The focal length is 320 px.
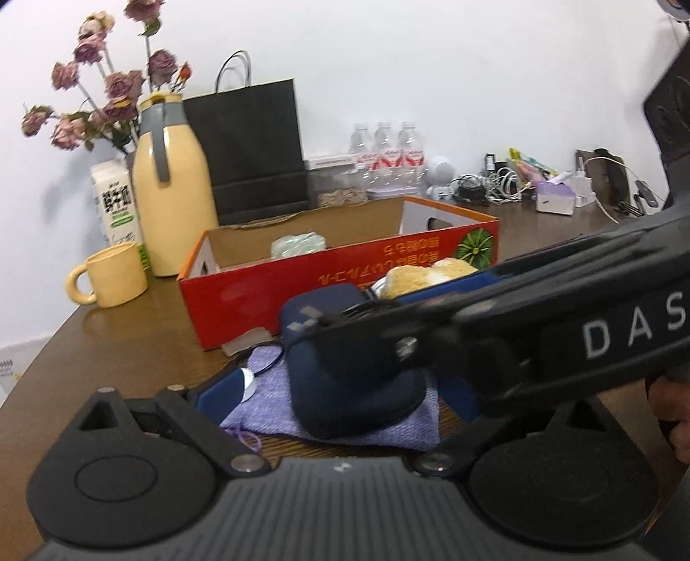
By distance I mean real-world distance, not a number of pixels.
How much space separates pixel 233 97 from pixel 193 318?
0.51m

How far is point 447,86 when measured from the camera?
756 millimetres

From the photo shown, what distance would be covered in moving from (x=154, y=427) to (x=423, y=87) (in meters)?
0.91

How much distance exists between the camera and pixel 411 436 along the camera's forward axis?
152 millimetres

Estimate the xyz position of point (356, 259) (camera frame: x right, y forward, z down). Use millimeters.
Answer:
(10, 281, -18)

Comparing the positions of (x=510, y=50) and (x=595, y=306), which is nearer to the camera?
(x=595, y=306)

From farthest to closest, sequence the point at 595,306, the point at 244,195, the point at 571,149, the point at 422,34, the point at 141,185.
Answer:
the point at 571,149
the point at 422,34
the point at 244,195
the point at 141,185
the point at 595,306

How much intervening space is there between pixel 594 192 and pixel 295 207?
90.0cm

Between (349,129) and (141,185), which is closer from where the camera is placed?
(141,185)

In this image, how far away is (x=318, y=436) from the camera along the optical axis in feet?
0.49

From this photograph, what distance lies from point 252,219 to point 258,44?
1.433ft

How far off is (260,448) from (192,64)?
31.12 inches

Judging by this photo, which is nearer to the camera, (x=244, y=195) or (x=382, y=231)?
(x=382, y=231)

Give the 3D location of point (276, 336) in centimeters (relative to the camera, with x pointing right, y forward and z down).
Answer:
(-6.1, 28.1, 4.9)

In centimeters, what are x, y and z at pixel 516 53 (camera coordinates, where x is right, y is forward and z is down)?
(56.5, 76.0, -75.2)

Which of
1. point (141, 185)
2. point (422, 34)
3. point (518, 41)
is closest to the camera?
point (141, 185)

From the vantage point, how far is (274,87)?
0.56 meters

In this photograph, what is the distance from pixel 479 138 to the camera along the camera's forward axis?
836 mm

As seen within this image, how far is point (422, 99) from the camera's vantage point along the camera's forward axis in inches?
29.74

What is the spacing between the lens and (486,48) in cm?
73.4

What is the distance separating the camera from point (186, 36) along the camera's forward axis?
21.13 inches

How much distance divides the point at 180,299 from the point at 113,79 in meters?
0.42

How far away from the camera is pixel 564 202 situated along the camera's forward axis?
2.072ft
